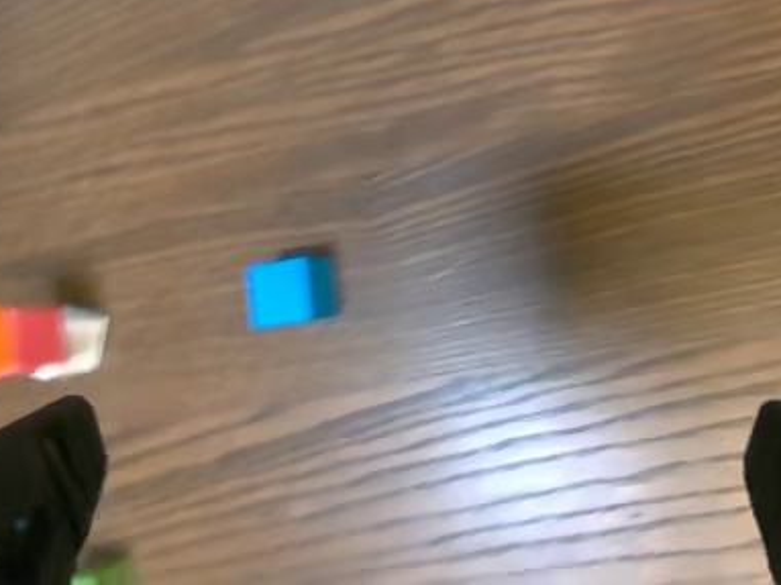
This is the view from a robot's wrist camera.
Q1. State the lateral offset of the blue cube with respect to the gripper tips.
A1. left 0.06 m

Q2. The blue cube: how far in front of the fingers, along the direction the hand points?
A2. 0.15 m

